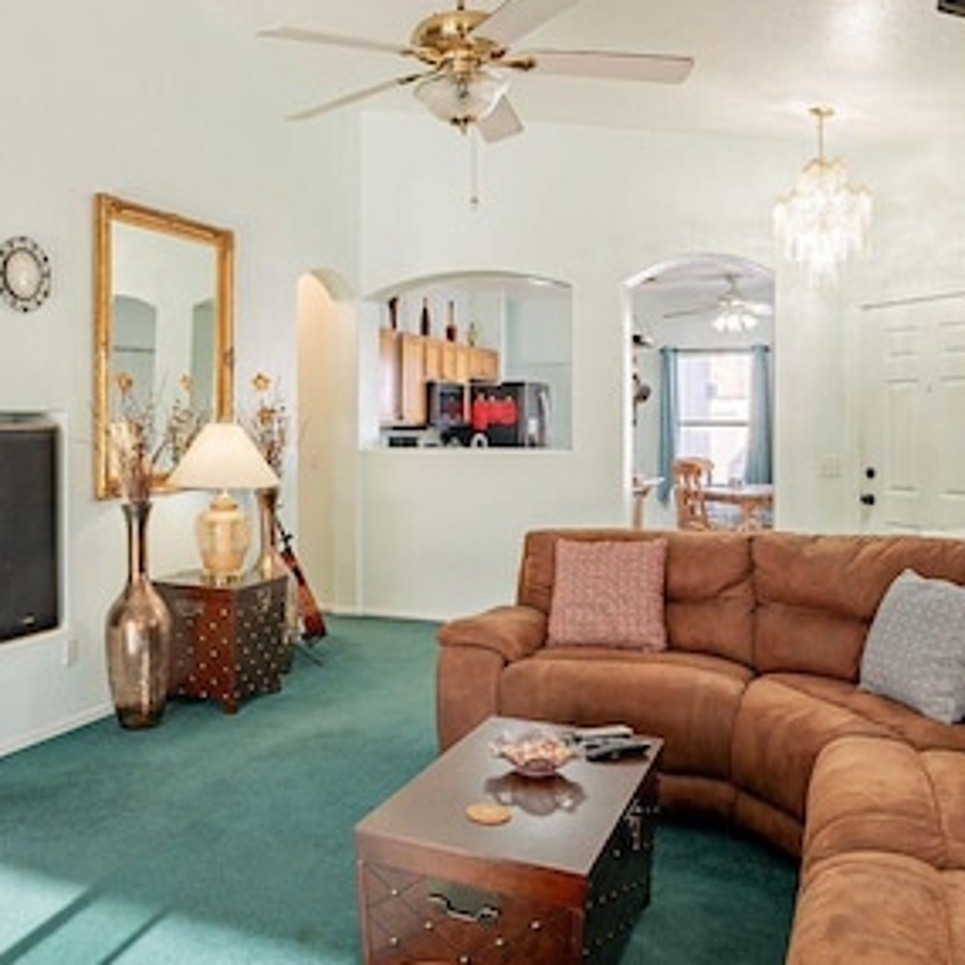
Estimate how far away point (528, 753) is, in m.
2.766
